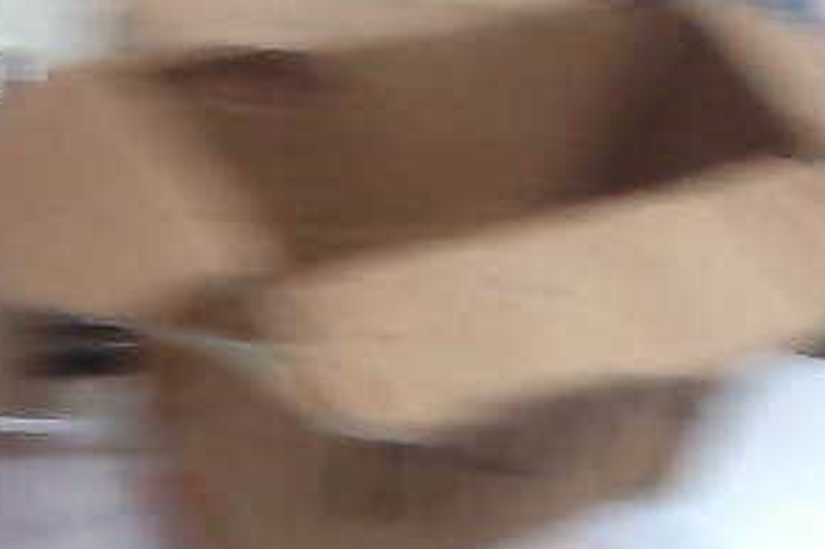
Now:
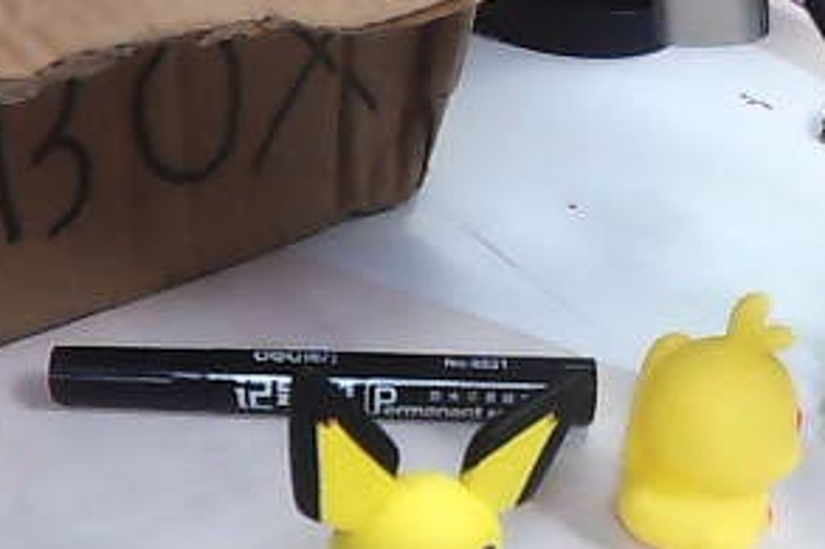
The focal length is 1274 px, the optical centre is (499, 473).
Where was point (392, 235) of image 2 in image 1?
[656, 519]
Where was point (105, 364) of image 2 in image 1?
out of view
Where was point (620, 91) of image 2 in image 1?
out of view
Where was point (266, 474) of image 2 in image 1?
out of view
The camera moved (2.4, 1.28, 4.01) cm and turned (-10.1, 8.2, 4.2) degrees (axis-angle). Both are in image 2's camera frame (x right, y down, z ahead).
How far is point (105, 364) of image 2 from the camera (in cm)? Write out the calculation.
Match in image 1: out of view, so can't triangulate
Estimated depth: about 31.9 cm
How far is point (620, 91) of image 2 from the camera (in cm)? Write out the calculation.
Match in image 1: out of view, so can't triangulate
Estimated depth: about 51.4 cm
